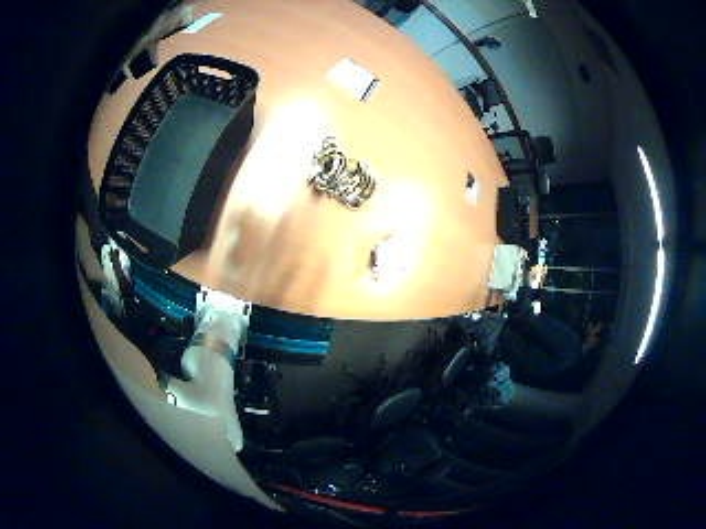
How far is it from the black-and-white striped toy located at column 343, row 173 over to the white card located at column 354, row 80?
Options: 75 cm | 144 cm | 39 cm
39 cm
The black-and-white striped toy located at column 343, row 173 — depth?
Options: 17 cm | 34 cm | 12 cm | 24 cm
34 cm
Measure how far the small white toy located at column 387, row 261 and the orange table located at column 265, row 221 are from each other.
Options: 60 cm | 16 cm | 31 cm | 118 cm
31 cm
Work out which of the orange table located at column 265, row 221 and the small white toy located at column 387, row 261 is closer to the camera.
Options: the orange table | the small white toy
the orange table
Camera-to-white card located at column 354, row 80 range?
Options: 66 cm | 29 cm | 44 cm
44 cm
